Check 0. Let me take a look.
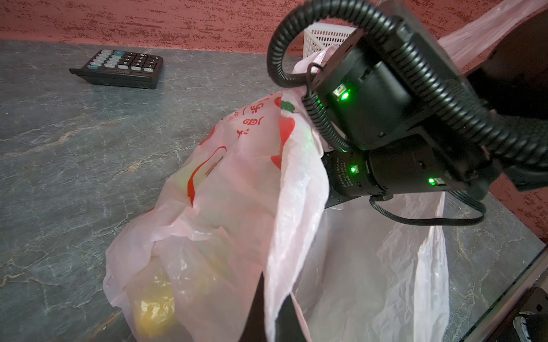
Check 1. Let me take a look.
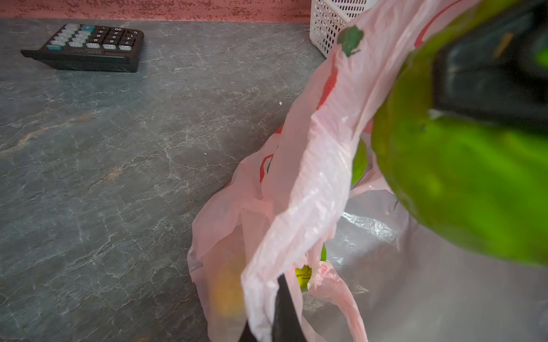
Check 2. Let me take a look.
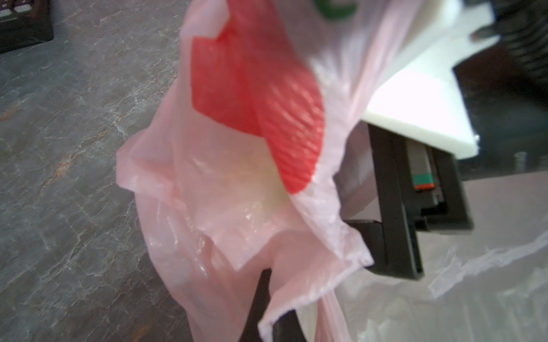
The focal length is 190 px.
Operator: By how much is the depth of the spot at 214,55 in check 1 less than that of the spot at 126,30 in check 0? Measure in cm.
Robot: 6.2
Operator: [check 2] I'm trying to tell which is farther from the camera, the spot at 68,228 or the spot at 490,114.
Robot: spot at 68,228
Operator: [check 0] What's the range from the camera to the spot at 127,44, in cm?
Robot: 47.5
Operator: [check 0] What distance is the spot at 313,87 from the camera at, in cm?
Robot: 12.1
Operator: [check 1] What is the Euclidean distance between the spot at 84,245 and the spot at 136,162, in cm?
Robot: 9.6
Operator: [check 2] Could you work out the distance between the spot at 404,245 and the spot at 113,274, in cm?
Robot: 21.5
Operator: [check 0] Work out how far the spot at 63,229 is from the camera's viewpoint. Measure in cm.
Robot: 22.2
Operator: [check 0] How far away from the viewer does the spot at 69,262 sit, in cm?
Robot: 20.7
